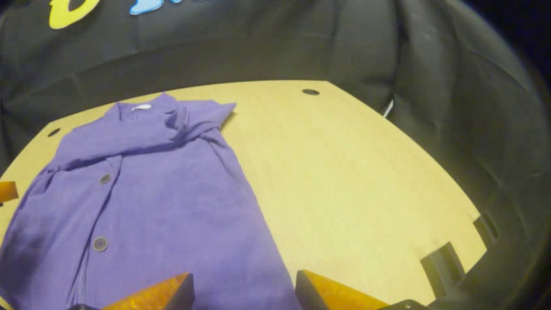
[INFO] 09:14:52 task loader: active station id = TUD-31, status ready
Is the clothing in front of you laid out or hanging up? Laid out on the table
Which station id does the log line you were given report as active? TUD-31
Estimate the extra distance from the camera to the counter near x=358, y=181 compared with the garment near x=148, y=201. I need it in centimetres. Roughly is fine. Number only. 7
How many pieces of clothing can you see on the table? There is one piece of clothing on the table.
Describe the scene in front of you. A purple buttoned garment is laid out on a pale yellow, wood-like tabletop, with a sleeve lying across its upper part. Dark fabric hangs around the back and side of the table, with parts of colourful shapes showing at the top. Two orange gripper fingertips poke in at the bottom edge.
